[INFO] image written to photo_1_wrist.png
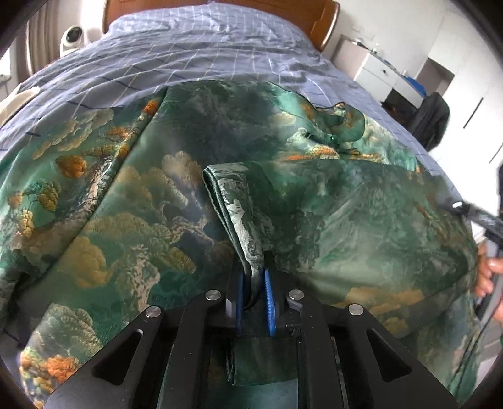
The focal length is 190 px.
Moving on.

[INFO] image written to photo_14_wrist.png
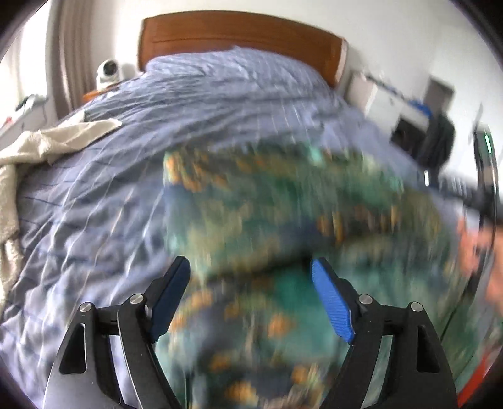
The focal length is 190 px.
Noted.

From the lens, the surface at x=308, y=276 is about 0.199 metres away.
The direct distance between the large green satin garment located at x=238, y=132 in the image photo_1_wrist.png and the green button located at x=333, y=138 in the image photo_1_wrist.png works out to 0.104 metres.
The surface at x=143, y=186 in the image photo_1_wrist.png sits 0.099 metres from the camera.
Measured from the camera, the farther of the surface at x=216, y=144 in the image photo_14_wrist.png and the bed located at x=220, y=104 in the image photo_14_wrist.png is the bed located at x=220, y=104 in the image photo_14_wrist.png.
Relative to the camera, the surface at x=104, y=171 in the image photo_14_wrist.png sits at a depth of 0.271 metres.
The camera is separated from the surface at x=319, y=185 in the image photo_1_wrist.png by 0.135 metres.
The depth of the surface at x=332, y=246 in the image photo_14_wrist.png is 0.208 metres.
